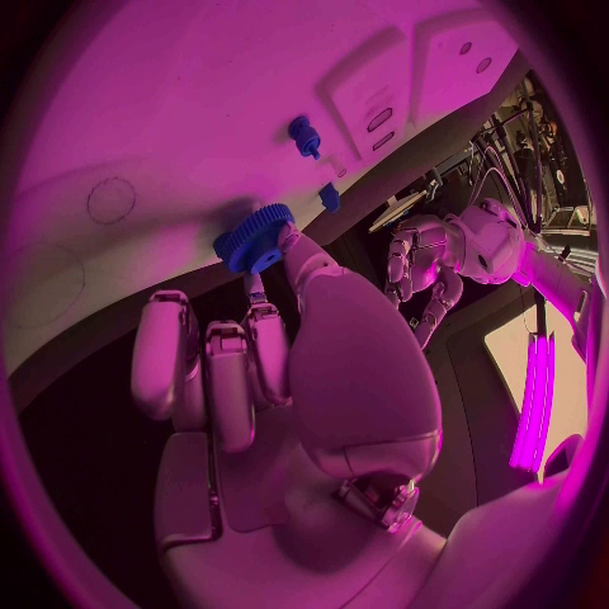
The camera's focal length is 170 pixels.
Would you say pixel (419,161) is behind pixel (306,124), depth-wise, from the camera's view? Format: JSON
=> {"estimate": true}
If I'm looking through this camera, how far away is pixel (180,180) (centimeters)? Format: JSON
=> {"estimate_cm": 6.3}
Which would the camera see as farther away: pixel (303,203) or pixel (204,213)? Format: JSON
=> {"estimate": "pixel (303,203)"}
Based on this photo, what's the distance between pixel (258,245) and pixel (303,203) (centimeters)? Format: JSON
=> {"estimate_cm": 9.2}
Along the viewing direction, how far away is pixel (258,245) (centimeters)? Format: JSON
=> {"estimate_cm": 11.5}
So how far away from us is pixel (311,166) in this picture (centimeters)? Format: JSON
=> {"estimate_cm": 12.3}
